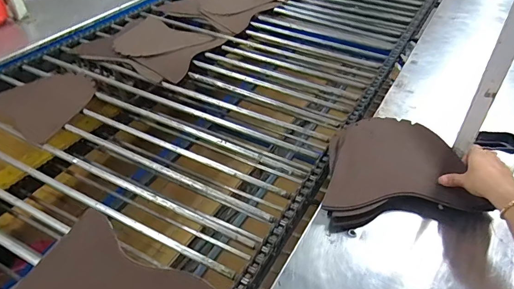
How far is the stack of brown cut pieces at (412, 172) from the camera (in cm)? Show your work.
Edges: (329, 228), (494, 207)
True span ≈ 29.5 cm
Apparent span = √((494 - 329)² + (228 - 207)²) = 166 px
Focal length ≈ 370 px
Distance = focal length × true span / apparent span = 370 × 29.5 / 166 = 65.8 cm
